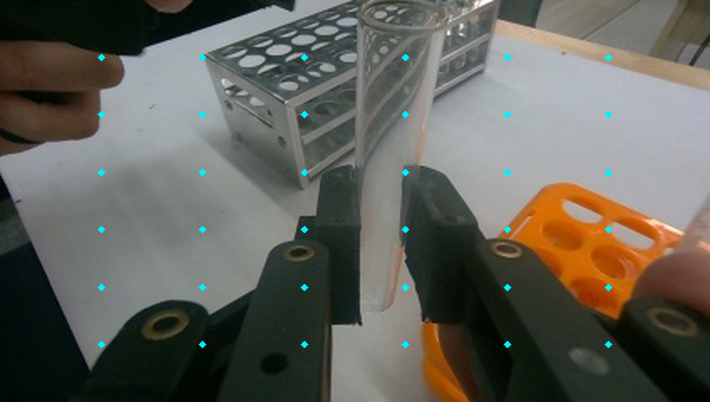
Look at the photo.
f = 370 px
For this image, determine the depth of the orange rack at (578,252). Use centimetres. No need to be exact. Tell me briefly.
Seen from the camera, the orange rack at (578,252) lies at a depth of 16 cm.
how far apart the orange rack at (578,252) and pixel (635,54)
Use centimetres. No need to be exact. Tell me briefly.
The distance from the orange rack at (578,252) to pixel (635,54) is 42 cm.
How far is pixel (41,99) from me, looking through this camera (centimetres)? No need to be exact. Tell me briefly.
The distance from the camera to pixel (41,99) is 17 cm.
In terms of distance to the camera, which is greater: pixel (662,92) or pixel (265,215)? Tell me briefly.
Between pixel (662,92) and pixel (265,215), the one lying at greater depth is pixel (662,92).
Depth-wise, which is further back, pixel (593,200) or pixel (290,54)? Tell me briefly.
Out of pixel (593,200) and pixel (290,54), the one further from the camera is pixel (290,54).
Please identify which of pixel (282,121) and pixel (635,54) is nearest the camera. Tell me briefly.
Between pixel (282,121) and pixel (635,54), the lens is nearest to pixel (282,121).
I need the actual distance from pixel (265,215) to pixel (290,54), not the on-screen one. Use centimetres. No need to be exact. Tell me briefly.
Going straight from pixel (265,215) to pixel (290,54) covers 12 cm.
